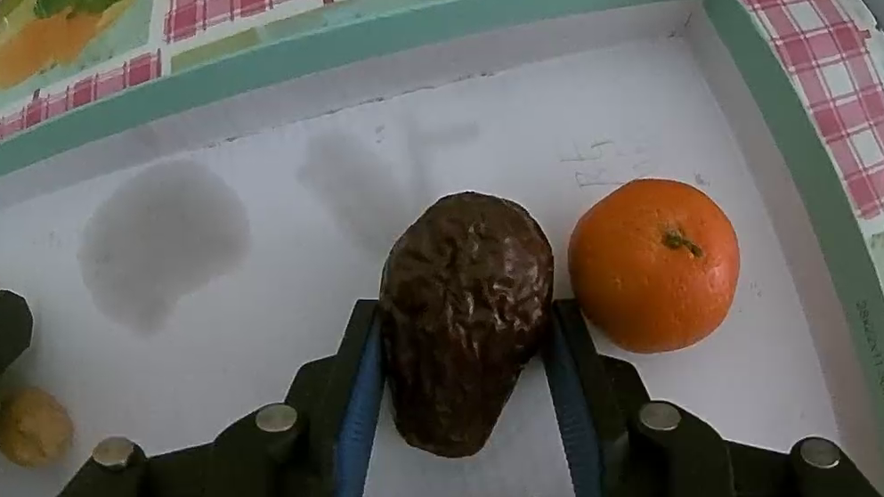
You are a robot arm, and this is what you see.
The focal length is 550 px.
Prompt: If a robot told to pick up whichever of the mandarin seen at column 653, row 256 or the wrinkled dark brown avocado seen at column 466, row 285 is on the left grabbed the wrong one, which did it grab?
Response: The mandarin

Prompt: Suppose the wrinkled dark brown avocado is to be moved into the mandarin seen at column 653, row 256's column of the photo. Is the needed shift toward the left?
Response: No

